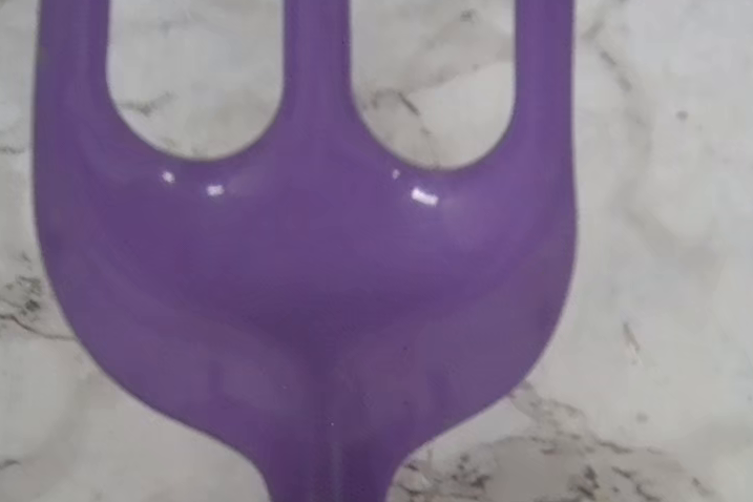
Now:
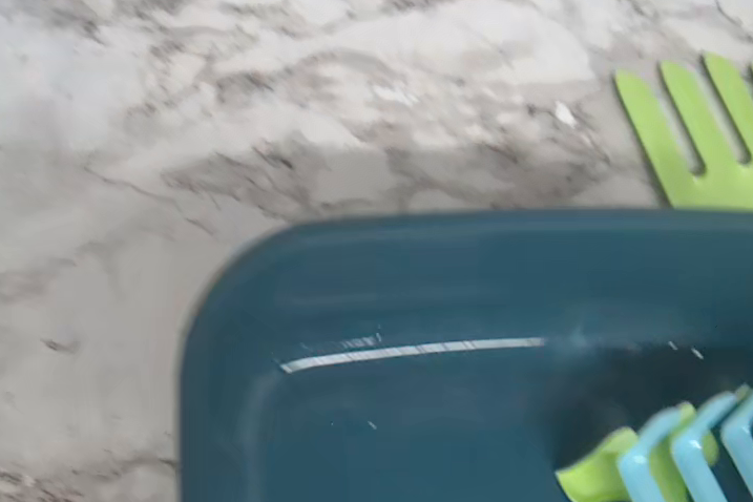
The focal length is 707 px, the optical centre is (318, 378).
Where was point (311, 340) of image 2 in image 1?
out of view
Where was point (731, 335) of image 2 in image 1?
out of view
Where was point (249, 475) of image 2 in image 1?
out of view
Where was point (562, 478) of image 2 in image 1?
out of view
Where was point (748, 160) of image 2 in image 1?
out of view
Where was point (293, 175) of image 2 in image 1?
out of view
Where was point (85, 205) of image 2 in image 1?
out of view
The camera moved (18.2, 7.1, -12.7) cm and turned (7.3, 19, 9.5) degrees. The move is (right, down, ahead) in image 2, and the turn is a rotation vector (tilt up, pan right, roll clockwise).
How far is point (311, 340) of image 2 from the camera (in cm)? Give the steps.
In image 1: out of view, so can't triangulate
Depth: about 26.8 cm
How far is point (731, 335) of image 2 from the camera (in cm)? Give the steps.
In image 1: out of view, so can't triangulate
Depth: about 28.2 cm
